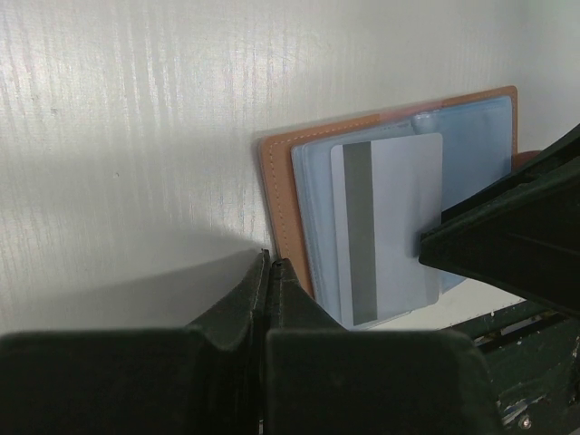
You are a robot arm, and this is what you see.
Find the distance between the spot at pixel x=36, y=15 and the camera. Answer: About 101mm.
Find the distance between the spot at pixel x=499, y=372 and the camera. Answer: About 262mm.
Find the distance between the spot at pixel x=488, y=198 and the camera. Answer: About 156mm.
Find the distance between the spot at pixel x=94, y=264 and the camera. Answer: About 120mm.
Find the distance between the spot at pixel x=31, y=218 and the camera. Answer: About 109mm.
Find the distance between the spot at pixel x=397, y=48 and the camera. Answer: About 159mm.
